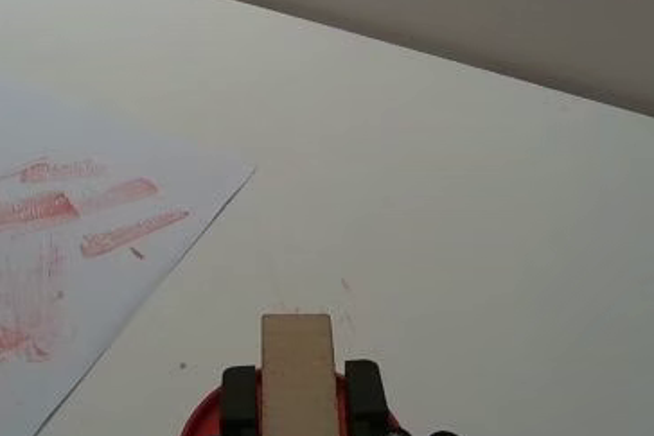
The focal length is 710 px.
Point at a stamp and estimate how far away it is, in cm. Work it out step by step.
Pixel: (299, 415)
Opposite edges: (261, 422), (338, 422)
Size in pixels = 338 − 261 = 77 px
Physical size ≈ 1.6 cm
Distance from the camera = focal length × physical size ÷ size in pixels = 710 × 1.6 ÷ 77 = 14.8 cm
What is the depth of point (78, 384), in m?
0.205
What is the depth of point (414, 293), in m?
0.239
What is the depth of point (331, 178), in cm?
27.9
